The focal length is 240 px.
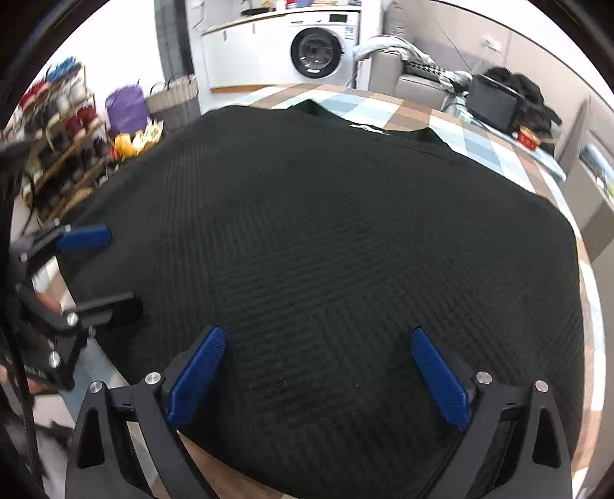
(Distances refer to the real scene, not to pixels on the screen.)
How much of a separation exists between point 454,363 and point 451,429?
0.145 feet

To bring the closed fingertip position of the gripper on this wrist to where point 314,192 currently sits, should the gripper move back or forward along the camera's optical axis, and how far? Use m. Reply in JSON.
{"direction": "forward", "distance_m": 0.042}

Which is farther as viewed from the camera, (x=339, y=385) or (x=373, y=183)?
(x=373, y=183)

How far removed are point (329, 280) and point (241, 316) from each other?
0.163 feet

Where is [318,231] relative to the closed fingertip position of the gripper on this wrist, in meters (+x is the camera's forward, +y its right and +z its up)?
(0.016, 0.000, 0.058)

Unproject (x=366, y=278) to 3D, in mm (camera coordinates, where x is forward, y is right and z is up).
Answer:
(127, 27, -6)

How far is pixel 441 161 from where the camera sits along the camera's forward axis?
0.715 feet

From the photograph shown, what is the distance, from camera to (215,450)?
76mm

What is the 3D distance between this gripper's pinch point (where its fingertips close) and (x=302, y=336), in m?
0.023

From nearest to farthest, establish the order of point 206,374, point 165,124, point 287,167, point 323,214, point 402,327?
point 206,374 → point 402,327 → point 323,214 → point 287,167 → point 165,124

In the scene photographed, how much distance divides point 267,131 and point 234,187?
4.54 inches

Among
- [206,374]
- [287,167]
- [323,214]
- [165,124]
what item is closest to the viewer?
[206,374]

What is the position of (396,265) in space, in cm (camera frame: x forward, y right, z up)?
(13.2, 4.6, 0.0)

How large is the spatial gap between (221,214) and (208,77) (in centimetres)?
344.7

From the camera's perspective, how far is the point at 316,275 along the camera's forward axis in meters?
0.127

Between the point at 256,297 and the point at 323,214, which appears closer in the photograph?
the point at 256,297

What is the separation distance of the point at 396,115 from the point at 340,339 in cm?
41.2

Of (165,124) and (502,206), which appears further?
(165,124)

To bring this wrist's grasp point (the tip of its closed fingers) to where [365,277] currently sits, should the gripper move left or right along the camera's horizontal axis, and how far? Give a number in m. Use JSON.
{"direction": "right", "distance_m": 0.026}

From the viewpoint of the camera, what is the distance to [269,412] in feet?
0.286

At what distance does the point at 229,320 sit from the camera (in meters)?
0.111

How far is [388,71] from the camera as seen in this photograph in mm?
1250

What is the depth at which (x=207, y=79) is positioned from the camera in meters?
2.144

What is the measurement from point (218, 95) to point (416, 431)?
128.55 inches

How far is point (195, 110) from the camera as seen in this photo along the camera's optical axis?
127.9 centimetres

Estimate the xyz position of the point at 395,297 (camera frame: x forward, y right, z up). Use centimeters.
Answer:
(12.0, 4.2, -1.6)

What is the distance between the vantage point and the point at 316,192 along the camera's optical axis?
17.0 cm
